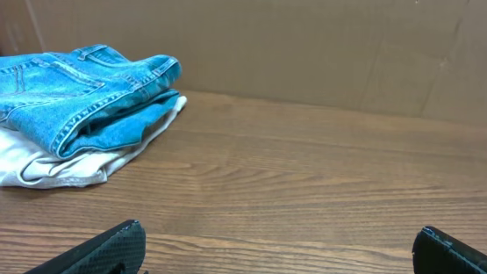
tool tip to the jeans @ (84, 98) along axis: 10 in
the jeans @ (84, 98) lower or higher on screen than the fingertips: higher
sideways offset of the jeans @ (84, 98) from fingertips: 10 in to the left
